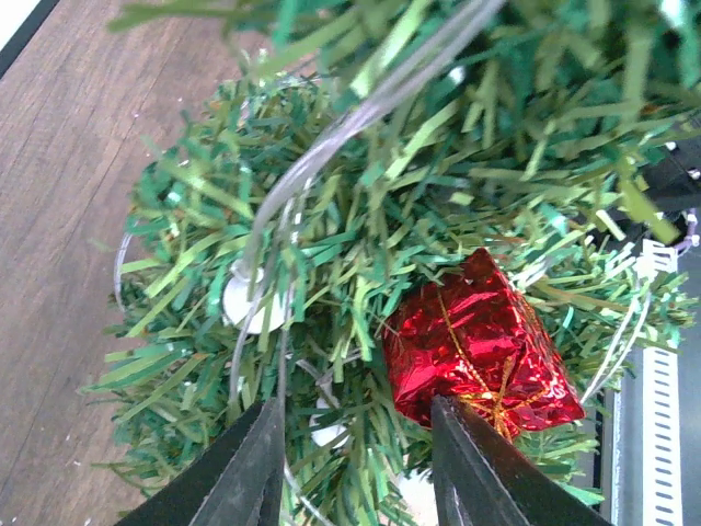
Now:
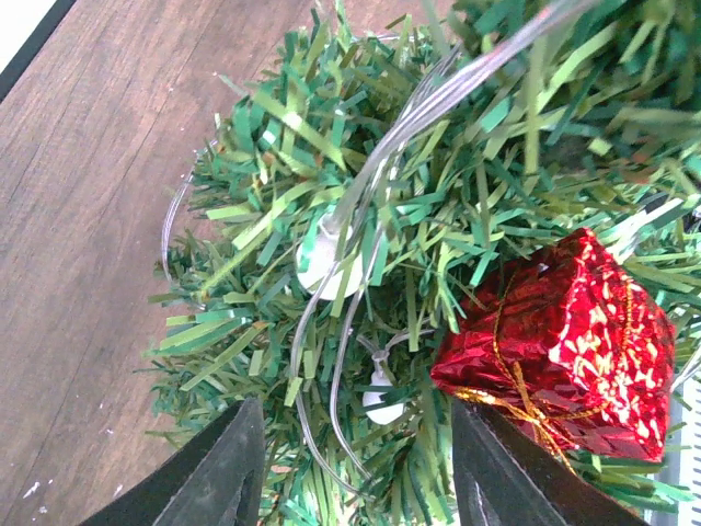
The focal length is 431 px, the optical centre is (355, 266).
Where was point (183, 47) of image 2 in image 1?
[148, 74]
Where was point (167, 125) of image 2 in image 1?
[132, 151]
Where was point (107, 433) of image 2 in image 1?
[75, 465]
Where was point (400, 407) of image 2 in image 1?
[335, 428]
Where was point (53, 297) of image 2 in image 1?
[16, 328]
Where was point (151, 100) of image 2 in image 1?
[116, 127]
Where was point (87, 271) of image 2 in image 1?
[52, 300]
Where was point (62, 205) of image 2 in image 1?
[26, 234]
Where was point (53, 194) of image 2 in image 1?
[15, 223]
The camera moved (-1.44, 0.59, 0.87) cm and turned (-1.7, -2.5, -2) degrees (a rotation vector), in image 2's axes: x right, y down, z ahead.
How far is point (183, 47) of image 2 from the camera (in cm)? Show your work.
Match in image 1: (148, 74)
Lens distortion: small
Without the rotation = (148, 74) rotated by (1.7, 2.5, 2) degrees = (175, 56)
Disparity in y = 56 - 47 = 9 px, too small to triangulate
Depth ~ 52.4 cm
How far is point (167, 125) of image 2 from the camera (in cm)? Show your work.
Match in image 1: (132, 151)
Lens distortion: small
Without the rotation = (132, 151) rotated by (1.7, 2.5, 2) degrees = (158, 132)
Disparity in x = 158 - 167 = -9 px, too small to triangulate
Depth ~ 48.7 cm
